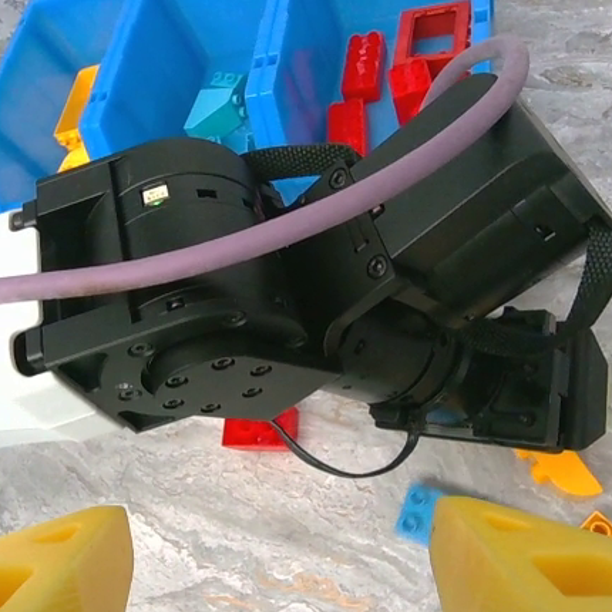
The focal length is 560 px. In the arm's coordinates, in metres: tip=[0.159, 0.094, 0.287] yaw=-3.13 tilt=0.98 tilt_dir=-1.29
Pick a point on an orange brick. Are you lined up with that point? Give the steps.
Orange brick: pixel (557, 470)
Going straight down, the gripper lands at: (457, 580)
Gap right in the picture ≈ 0.064 m
Gap up in the picture ≈ 0.053 m
Picture right, in the arm's axes = (cos(yaw), sin(yaw)) = (cos(-3.13), sin(-3.13)) = (-1.000, -0.012)
Picture up, in the arm's axes = (-sin(yaw), cos(yaw)) = (0.012, -1.000)
Move = gap right × picture right + gap up × picture up = 0.064 × (-1.000, -0.012) + 0.053 × (0.012, -1.000) = (-0.063, -0.054) m
Goal = tip + move = (0.159, 0.094) + (-0.063, -0.054) = (0.096, 0.040) m
Distance to move = √((-0.063)² + (-0.054)²) = 0.083 m
Lined up (within 0.02 m)? 0.083 ≥ 0.02, so no
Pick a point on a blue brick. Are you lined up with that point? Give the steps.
Blue brick: pixel (416, 514)
Going straight down, the gripper lands at: (457, 580)
Gap right in the picture ≈ -0.017 m
Gap up in the picture ≈ 0.036 m
Picture right, in the arm's axes = (cos(yaw), sin(yaw)) = (cos(-3.13), sin(-3.13)) = (-1.000, -0.012)
Picture up, in the arm's axes = (-sin(yaw), cos(yaw)) = (0.012, -1.000)
Move = gap right × picture right + gap up × picture up = -0.017 × (-1.000, -0.012) + 0.036 × (0.012, -1.000) = (0.017, -0.036) m
Goal = tip + move = (0.159, 0.094) + (0.017, -0.036) = (0.176, 0.058) m
Distance to move = √(0.017² + (-0.036)²) = 0.040 m
Lined up (within 0.02 m)? 0.040 ≥ 0.02, so no
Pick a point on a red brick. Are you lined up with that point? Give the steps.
Red brick: pixel (261, 431)
Going straight down, the gripper lands at: (457, 580)
Gap right in the picture ≈ -0.113 m
Gap up in the picture ≈ 0.096 m
Picture right, in the arm's axes = (cos(yaw), sin(yaw)) = (cos(-3.13), sin(-3.13)) = (-1.000, -0.012)
Picture up, in the arm's axes = (-sin(yaw), cos(yaw)) = (0.012, -1.000)
Move = gap right × picture right + gap up × picture up = -0.113 × (-1.000, -0.012) + 0.096 × (0.012, -1.000) = (0.114, -0.095) m
Goal = tip + move = (0.159, 0.094) + (0.114, -0.095) = (0.273, -0.001) m
Distance to move = √(0.114² + (-0.095)²) = 0.148 m
Lined up (within 0.02 m)? 0.148 ≥ 0.02, so no
